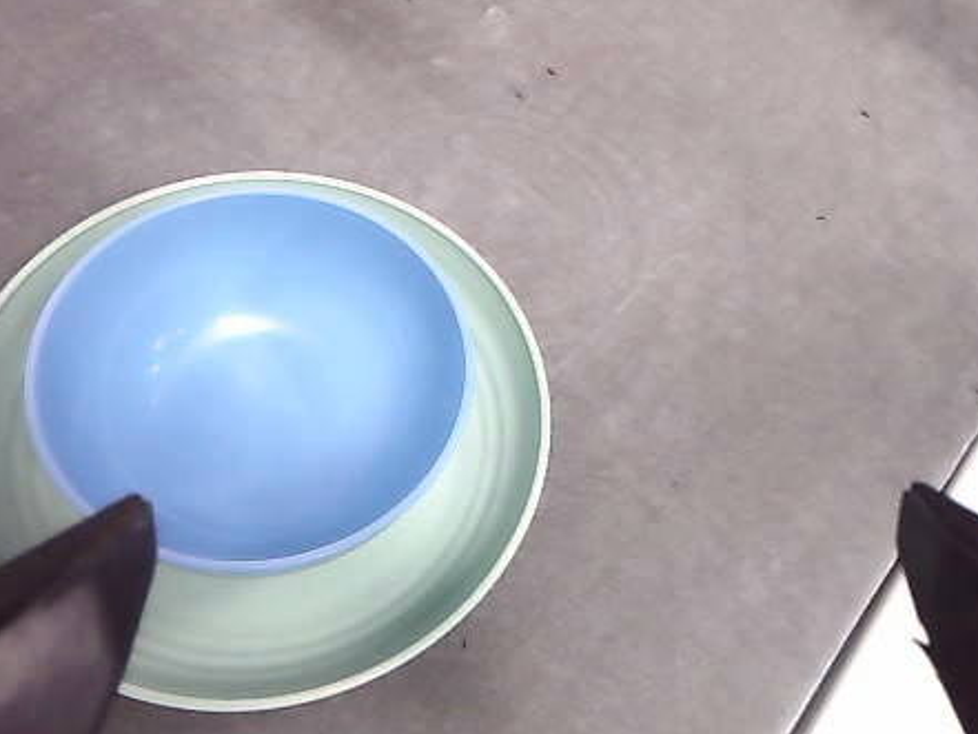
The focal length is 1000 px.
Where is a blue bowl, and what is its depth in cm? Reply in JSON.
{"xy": [251, 362], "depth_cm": 37.3}
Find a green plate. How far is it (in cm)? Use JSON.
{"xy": [227, 641], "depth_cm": 31.9}
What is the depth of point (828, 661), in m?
0.362
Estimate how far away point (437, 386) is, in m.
0.358
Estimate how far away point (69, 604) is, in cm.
10.2
